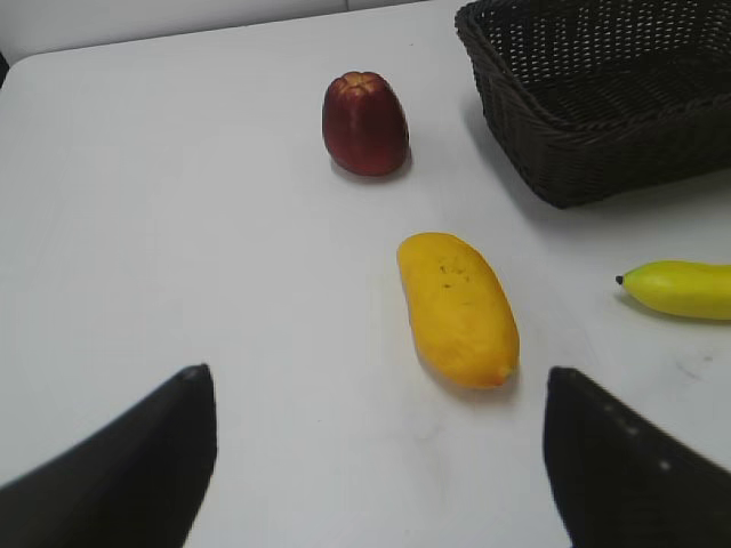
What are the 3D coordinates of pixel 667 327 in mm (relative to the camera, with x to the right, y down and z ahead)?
(202, 48, 380)

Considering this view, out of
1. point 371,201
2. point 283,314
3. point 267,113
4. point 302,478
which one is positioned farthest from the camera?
point 267,113

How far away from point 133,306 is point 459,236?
250mm

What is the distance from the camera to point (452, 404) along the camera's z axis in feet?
1.151

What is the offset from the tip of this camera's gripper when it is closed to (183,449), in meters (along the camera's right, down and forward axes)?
(-0.035, 0.003, -0.018)

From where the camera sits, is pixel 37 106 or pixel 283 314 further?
pixel 37 106

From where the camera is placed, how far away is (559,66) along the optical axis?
545 mm

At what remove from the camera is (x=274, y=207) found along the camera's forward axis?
47.2cm

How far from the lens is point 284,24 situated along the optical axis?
66.6 centimetres

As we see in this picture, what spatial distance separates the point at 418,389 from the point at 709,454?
0.169 m

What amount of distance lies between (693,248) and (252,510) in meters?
0.360

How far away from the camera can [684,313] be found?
36.8cm

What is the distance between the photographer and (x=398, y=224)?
17.89 inches

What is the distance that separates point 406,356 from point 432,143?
22.6cm

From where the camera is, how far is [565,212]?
0.454 meters

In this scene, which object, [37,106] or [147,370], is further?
[37,106]

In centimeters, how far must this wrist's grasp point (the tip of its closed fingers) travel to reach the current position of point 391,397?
24.3

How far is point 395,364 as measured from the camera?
1.217ft

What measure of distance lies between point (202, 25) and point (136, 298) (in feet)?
1.362

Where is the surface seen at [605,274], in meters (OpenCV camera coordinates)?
(0.175, 0.014, 0.412)

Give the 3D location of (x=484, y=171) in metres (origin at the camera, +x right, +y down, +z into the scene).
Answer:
(0.104, -0.073, 0.490)

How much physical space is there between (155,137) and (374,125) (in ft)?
0.730

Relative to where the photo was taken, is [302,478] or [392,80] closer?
[302,478]

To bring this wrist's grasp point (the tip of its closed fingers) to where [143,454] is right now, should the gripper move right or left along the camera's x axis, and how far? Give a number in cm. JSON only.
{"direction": "left", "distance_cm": 3.6}

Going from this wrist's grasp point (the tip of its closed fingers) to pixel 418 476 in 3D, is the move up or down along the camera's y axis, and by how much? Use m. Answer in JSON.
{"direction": "down", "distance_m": 0.095}

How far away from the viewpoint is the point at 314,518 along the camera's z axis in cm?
31.2

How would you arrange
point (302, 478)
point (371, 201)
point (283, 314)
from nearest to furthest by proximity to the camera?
point (302, 478), point (283, 314), point (371, 201)
